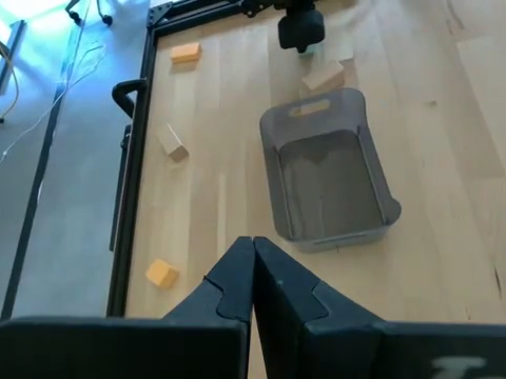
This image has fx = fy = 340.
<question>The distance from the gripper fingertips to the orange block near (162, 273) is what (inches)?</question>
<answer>16.1</answer>
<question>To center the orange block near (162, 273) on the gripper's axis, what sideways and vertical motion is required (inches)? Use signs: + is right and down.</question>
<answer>-3.8, 8.8</answer>
